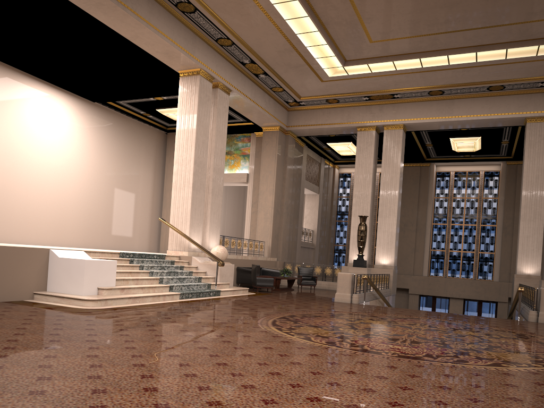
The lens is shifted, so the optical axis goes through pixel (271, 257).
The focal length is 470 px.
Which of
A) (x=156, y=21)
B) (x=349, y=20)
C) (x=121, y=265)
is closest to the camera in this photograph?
(x=121, y=265)

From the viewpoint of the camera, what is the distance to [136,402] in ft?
10.7

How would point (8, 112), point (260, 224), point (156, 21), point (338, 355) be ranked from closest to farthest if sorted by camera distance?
point (338, 355) < point (156, 21) < point (8, 112) < point (260, 224)

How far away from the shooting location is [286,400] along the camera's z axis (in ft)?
11.6

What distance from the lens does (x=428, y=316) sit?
10.5 meters

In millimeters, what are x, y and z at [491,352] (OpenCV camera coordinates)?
(2972, 1285, 6347)

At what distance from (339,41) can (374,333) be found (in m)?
9.63

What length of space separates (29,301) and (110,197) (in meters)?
10.5

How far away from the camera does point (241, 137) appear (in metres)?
20.2

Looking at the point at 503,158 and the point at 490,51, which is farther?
the point at 503,158

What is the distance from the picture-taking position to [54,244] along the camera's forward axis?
52.6 ft

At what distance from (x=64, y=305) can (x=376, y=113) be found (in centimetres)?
1363

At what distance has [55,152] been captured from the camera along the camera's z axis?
1582cm

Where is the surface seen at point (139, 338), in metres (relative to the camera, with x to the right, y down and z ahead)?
(-1.58, 0.97, 5.60)

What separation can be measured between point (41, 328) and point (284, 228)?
14113 mm

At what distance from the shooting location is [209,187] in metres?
14.4

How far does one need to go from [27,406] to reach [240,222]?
82.9 ft

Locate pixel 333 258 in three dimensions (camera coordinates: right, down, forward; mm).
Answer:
(3402, 70, 25950)

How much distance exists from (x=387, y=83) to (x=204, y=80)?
20.9ft

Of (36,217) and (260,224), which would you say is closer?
(36,217)

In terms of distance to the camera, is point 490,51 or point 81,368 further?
point 490,51

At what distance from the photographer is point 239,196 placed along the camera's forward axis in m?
27.8

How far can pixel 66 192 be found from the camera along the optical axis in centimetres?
1635
